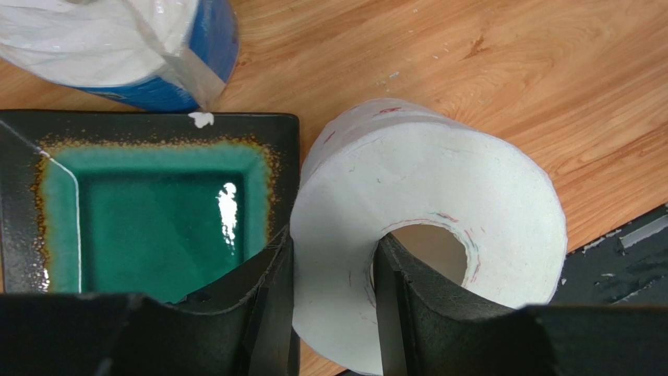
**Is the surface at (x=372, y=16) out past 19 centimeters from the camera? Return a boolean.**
True

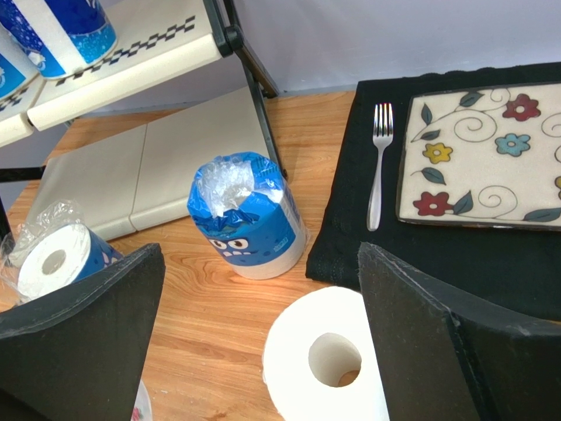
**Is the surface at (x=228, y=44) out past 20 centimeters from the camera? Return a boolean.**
True

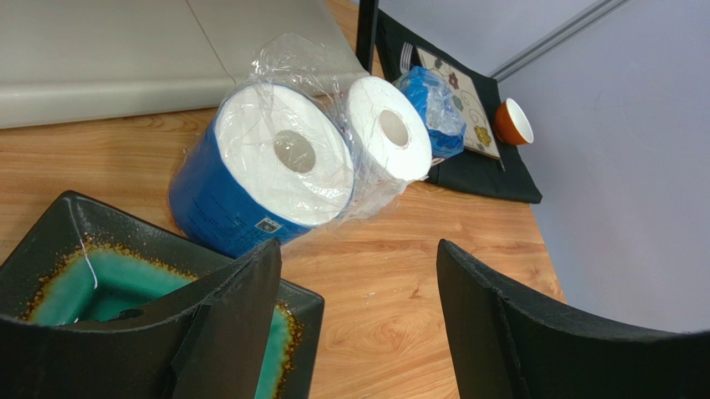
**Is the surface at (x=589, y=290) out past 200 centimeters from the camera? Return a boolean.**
False

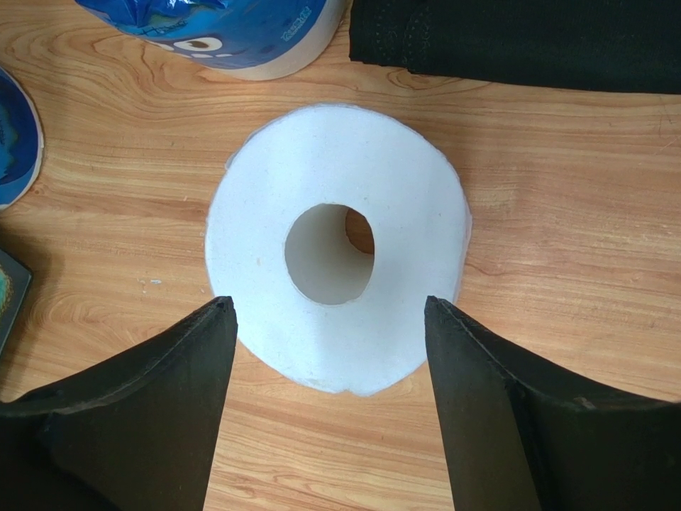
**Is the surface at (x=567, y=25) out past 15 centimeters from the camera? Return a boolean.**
True

